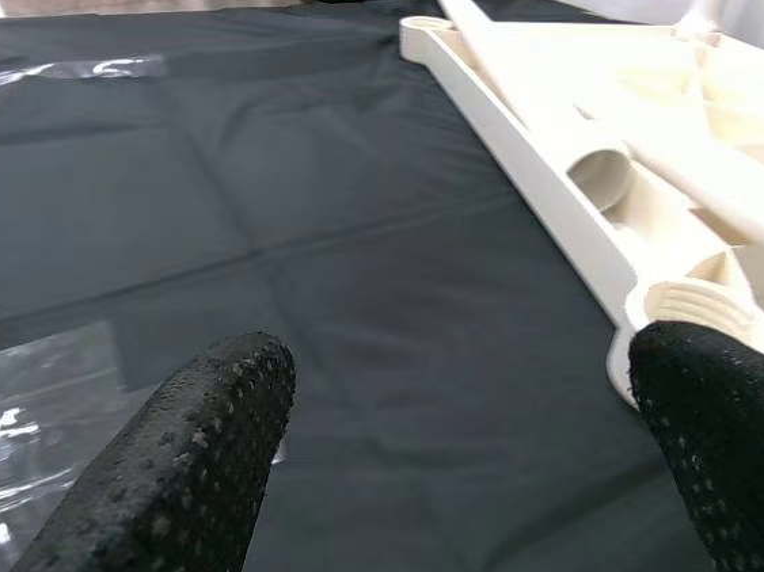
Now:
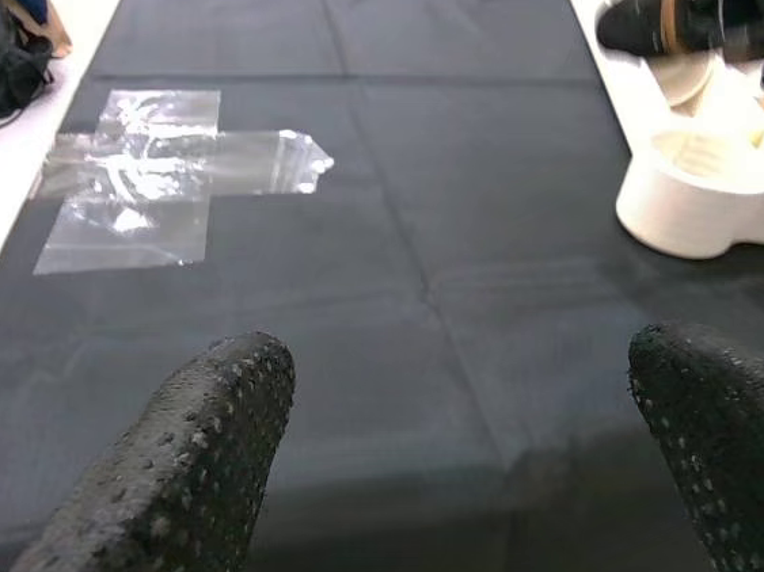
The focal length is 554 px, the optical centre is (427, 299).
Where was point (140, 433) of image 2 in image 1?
on the gripper
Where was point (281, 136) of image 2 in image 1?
hidden
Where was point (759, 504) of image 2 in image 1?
on the gripper
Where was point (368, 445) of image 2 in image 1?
out of view
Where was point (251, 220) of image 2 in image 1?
hidden
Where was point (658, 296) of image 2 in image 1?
hidden
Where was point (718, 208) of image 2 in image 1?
hidden
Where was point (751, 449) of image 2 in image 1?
on the gripper
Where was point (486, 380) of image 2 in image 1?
out of view
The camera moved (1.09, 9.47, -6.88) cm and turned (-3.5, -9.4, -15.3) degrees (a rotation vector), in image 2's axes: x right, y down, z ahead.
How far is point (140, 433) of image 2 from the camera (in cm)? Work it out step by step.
Same point in image 1: it moves with the camera, so can't triangulate
Depth by eye ≈ 6.4 cm
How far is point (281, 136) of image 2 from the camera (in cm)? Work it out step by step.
Same point in image 1: hidden, so can't triangulate
Depth by eye ≈ 32.5 cm
